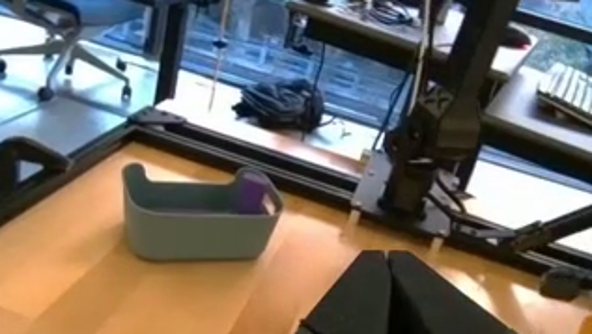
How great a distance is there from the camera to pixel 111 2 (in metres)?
3.077

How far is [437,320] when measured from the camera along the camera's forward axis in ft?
0.245

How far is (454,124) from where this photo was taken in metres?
0.693

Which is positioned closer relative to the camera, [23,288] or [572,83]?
[23,288]

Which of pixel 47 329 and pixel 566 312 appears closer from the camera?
pixel 47 329

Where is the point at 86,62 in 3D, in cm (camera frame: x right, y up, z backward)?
(-111.1, 55.8, -329.7)

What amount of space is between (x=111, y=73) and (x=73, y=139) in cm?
70.4

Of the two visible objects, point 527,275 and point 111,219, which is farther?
point 527,275

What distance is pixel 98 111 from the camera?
2967 millimetres

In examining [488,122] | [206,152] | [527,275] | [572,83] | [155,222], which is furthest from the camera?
[572,83]

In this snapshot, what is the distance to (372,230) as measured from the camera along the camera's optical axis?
743 mm

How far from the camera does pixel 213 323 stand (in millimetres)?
527

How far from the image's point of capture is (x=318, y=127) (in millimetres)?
3269

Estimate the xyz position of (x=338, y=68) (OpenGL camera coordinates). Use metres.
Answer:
(0.245, 0.550, -3.370)

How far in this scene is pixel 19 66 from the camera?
127.44 inches

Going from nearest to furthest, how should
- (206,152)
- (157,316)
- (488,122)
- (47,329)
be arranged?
(47,329) → (157,316) → (206,152) → (488,122)

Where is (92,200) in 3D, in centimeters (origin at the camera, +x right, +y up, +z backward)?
(-21.6, -3.6, -65.6)

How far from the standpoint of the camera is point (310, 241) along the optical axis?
2.245 feet

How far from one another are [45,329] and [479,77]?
0.503 meters

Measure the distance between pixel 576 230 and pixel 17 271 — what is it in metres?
0.607

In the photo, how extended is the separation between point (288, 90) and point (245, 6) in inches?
24.31

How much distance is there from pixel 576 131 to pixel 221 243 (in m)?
0.813

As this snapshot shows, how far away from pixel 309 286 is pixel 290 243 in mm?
73
